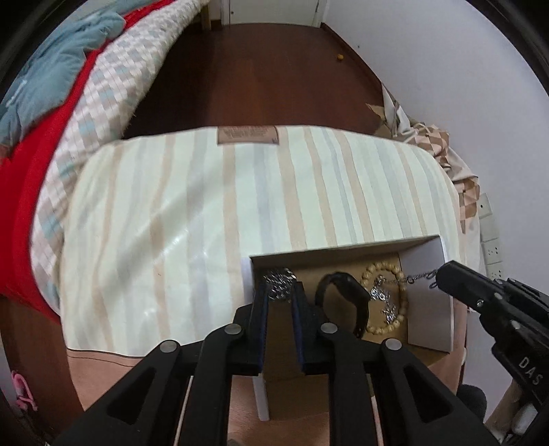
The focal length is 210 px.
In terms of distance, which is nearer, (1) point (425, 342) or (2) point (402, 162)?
(1) point (425, 342)

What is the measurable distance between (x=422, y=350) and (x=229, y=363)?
0.731 ft

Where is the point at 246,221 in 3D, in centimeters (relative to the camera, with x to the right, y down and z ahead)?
(-3.0, -1.1, 21.2)

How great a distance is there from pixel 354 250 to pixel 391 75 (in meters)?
1.284

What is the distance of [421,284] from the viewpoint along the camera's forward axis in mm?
182

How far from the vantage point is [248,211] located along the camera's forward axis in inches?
8.43

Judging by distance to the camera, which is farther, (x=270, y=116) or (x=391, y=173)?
(x=270, y=116)

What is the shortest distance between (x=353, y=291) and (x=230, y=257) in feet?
0.393

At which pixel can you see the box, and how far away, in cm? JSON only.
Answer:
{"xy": [425, 309], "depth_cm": 17.1}

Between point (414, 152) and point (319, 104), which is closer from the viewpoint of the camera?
point (414, 152)

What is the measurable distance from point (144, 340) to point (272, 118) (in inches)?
35.97

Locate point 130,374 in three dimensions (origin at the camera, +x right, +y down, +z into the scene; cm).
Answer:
(-5.0, 4.9, 4.6)

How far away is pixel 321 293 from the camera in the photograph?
0.607 feet

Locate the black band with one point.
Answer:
[347, 292]

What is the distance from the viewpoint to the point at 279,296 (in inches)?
7.49

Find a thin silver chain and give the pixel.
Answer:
(417, 277)

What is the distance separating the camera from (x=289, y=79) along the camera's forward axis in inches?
36.65

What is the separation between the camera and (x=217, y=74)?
89.5 centimetres

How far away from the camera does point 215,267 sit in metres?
0.196

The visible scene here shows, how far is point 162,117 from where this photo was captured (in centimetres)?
77.4
